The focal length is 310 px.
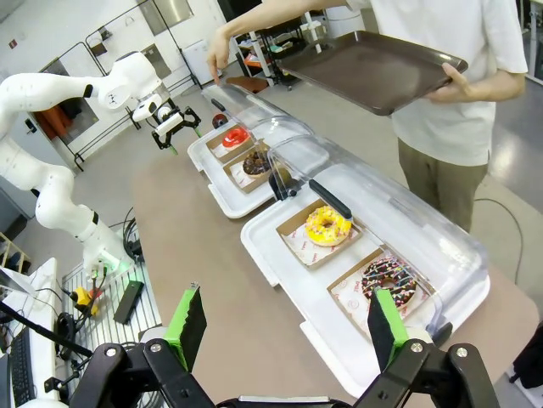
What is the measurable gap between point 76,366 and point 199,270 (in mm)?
566

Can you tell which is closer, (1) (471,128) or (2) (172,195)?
(1) (471,128)

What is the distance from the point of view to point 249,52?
10.725 ft

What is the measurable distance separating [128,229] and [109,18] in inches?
136.27

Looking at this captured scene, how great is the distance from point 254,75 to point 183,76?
110.8 cm

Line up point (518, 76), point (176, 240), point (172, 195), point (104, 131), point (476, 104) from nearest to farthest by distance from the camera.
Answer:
point (518, 76) → point (476, 104) → point (176, 240) → point (172, 195) → point (104, 131)

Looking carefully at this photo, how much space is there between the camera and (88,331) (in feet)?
2.740

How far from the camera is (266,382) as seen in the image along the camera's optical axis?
0.466 metres

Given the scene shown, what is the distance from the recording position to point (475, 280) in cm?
42.1

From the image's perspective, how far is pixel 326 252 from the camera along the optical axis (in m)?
0.588

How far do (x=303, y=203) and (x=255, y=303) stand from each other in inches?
9.45

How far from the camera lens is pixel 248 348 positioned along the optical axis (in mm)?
518

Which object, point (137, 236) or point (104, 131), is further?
point (104, 131)

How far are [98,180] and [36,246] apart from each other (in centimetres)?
112.0

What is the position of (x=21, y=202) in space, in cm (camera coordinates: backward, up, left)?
(-324.8, 10.8, 353.7)

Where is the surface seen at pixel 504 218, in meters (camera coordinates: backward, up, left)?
(-1.372, -0.046, -1.258)

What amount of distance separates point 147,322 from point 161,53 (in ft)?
12.444

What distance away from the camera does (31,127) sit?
2920mm

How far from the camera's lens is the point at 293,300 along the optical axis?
21.05 inches

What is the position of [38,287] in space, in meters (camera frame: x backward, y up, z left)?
(-0.967, -0.315, 0.970)

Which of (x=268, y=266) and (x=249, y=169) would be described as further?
(x=249, y=169)

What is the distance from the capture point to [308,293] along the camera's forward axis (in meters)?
0.546

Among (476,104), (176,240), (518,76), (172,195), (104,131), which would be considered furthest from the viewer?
(104,131)
